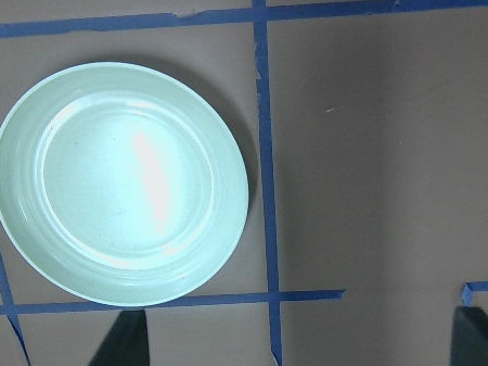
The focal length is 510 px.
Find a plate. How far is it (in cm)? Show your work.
Location: (119, 185)
Opposite edges: (2, 125), (237, 242)
Apparent size = √((237 − 2)² + (242 − 125)²) = 263 px
Physical size ≈ 19.6 cm
Distance = focal length × physical size ÷ apparent size = 510 × 19.6 ÷ 263 = 38.0 cm
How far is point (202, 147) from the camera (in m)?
0.394
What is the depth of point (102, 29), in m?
0.373
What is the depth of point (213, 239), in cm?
41.5
